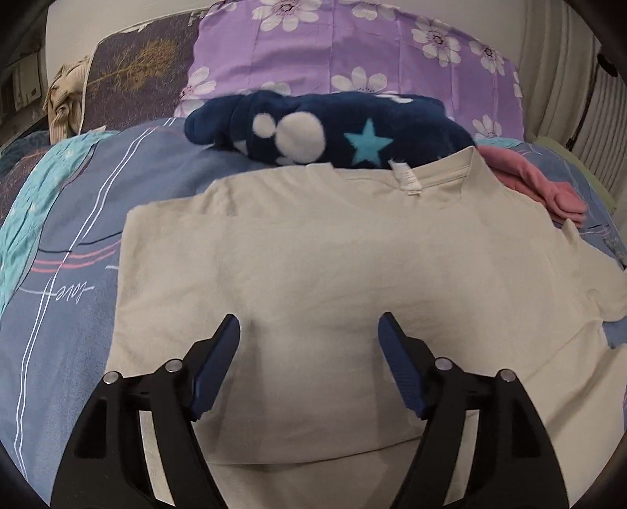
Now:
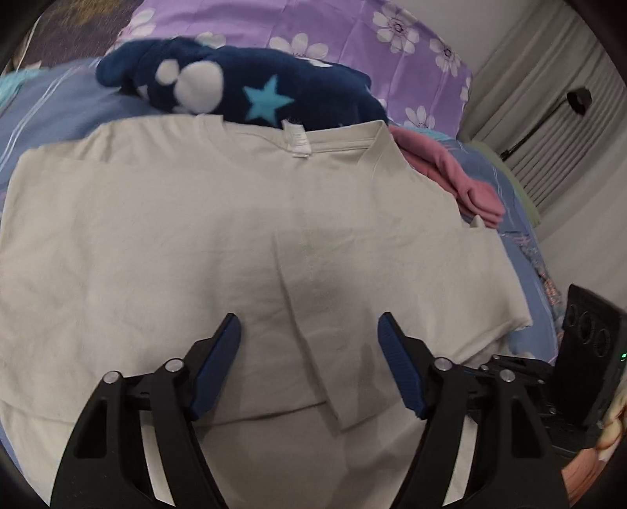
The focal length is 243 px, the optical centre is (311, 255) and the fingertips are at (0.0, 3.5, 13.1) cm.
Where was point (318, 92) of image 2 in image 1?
[411, 128]
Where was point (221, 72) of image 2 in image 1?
[318, 121]
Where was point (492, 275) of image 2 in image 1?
[589, 277]
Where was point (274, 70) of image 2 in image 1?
[366, 113]
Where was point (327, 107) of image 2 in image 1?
[424, 142]
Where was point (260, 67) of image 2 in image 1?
[351, 111]
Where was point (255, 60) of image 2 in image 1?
[344, 105]
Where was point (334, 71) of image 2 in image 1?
[417, 104]
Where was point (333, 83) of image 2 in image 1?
[421, 117]
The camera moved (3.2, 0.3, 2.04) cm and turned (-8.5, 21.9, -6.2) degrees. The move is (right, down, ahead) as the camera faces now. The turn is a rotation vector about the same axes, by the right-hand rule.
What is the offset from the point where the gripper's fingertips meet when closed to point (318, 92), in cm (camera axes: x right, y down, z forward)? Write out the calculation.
In image 1: (411, 128)
Lens distortion: too large to triangulate
Estimated depth ≈ 20.6 cm
Right of the camera ≈ 0.7 cm
Down from the camera ≈ -16.6 cm
From the fingertips = (right, down, depth) - fingertips = (0.7, -16.6, 20.6) - (0.0, 3.5, 13.1) = (0.7, -20.1, 7.5) cm
Would the fingertips close on that exact spot? no
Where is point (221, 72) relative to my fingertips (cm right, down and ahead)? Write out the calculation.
In image 1: (318, 121)
Lens distortion: too large to triangulate
Estimated depth ≈ 17.9 cm
Right of the camera ≈ -9.0 cm
Down from the camera ≈ -18.4 cm
From the fingertips = (right, down, depth) - fingertips = (-9.0, -18.4, 17.9) - (0.0, 3.5, 13.1) = (-9.0, -21.9, 4.8) cm
Would the fingertips close on that exact spot? no
